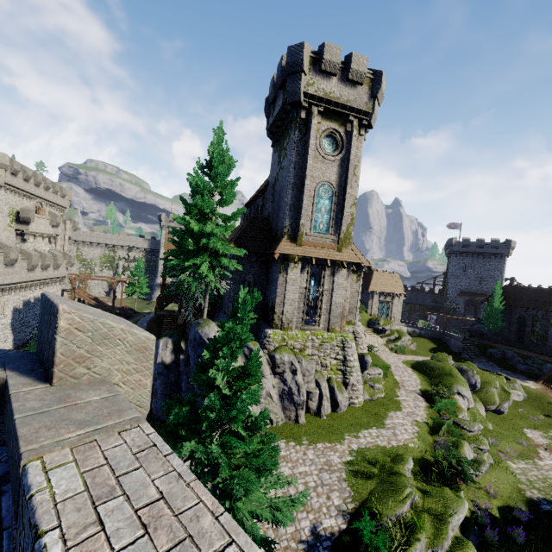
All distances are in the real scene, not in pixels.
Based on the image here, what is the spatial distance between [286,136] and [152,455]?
2283cm

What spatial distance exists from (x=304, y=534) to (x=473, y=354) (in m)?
38.8

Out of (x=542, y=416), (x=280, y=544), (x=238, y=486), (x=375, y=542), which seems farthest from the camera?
(x=542, y=416)

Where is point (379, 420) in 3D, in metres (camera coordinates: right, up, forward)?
(7.17, -9.96, 19.03)

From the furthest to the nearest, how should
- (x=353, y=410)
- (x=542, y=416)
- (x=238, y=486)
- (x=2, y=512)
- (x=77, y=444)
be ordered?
(x=542, y=416)
(x=353, y=410)
(x=238, y=486)
(x=2, y=512)
(x=77, y=444)

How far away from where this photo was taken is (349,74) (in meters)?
19.9

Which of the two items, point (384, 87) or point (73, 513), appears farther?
point (384, 87)

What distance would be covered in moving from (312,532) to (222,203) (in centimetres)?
1688

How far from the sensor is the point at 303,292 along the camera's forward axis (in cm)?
2077

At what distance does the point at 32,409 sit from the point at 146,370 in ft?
4.67

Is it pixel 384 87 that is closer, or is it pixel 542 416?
pixel 384 87

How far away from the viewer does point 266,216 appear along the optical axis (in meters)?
25.1

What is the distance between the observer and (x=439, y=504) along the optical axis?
11.6 metres

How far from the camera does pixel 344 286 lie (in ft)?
71.3

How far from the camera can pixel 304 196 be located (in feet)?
65.1

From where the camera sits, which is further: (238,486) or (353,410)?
(353,410)

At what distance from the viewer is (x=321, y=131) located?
66.6 ft

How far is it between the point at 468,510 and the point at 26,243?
188 feet

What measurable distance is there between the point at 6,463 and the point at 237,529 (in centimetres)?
354

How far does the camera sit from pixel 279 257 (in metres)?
20.4

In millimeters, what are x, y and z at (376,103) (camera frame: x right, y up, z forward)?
(7651, 13168, 21016)

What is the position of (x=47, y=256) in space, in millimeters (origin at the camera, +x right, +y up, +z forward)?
(-27716, 2358, 33531)

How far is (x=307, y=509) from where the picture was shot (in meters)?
12.0
